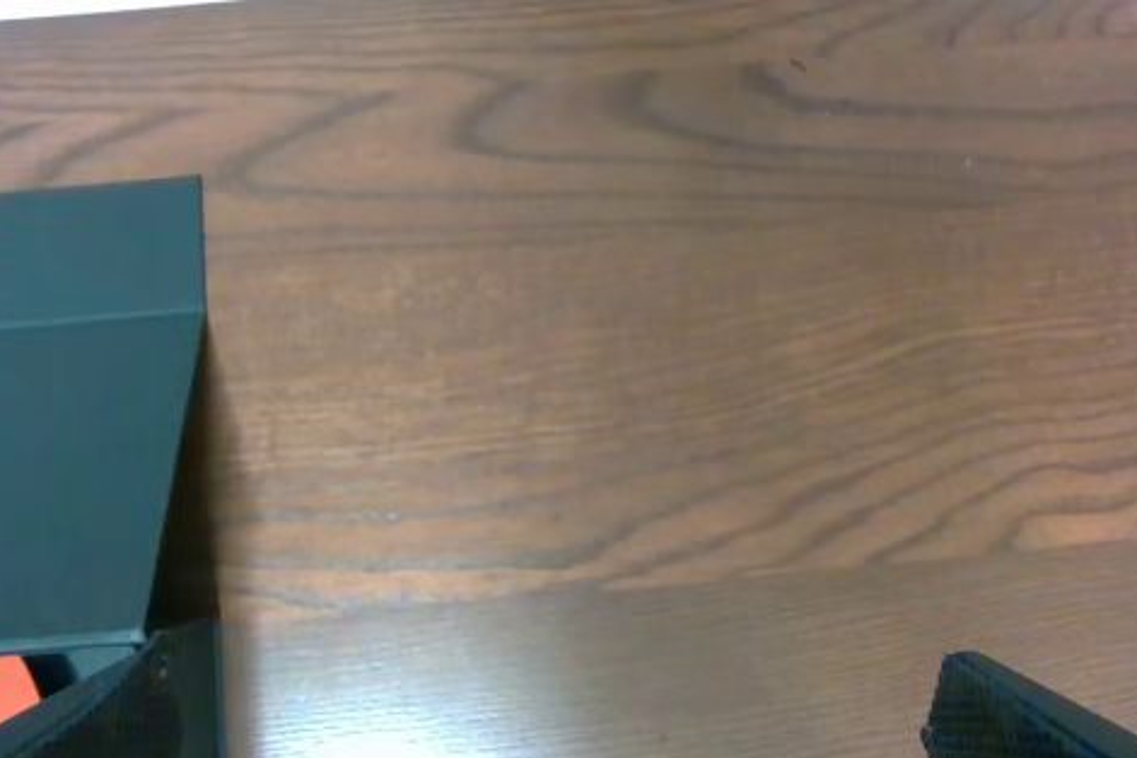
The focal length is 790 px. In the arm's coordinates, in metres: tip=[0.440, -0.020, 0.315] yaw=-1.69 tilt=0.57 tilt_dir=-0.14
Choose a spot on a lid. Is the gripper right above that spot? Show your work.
Lid: pixel (1, 459)
Going straight down, the gripper lands at: (545, 582)
Gap right in the picture ~ -0.269 m
Gap up in the picture ~ 0.059 m
Picture right, in the arm's axes = (cos(yaw), sin(yaw)) = (cos(-1.69), sin(-1.69)) = (-0.119, -0.993)
Picture up, in the arm's axes = (-sin(yaw), cos(yaw)) = (0.993, -0.119)
Move = gap right * picture right + gap up * picture up = -0.269 * (-0.119, -0.993) + 0.059 * (0.993, -0.119) = (0.091, 0.260) m
Target = tip + move = (0.440, -0.020) + (0.091, 0.260) = (0.531, 0.240) m
Length of the move = sqrt(0.091**2 + 0.260**2) = 0.275 m
Lined up (within 0.02 m)? 0.275 >= 0.02, so no
